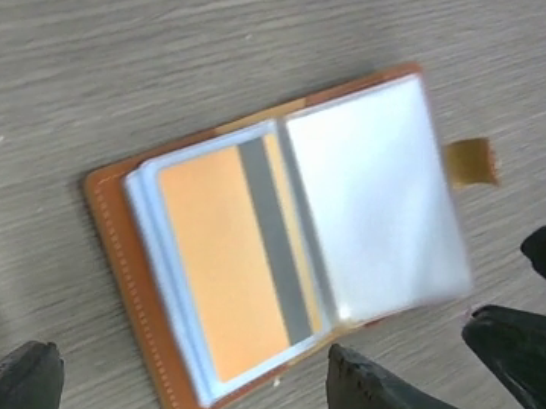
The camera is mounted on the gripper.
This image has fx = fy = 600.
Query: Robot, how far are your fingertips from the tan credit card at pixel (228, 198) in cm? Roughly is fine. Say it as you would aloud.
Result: nine centimetres
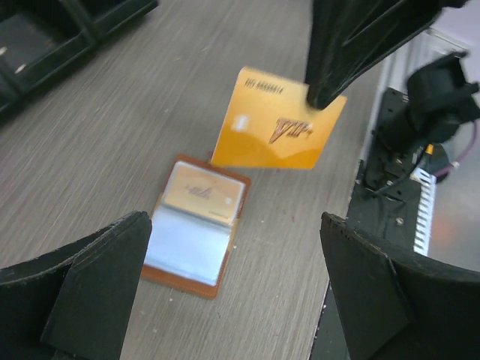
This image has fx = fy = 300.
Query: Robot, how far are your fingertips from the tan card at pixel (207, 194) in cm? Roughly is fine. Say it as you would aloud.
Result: twenty-three centimetres
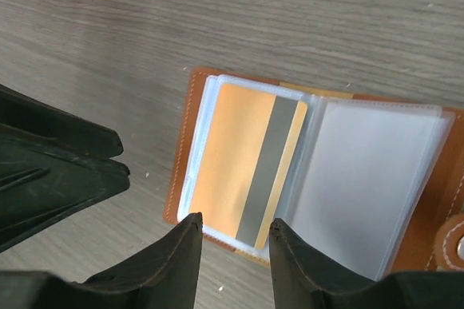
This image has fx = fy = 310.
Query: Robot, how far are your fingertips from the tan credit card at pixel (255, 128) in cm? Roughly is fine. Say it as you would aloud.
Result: six centimetres
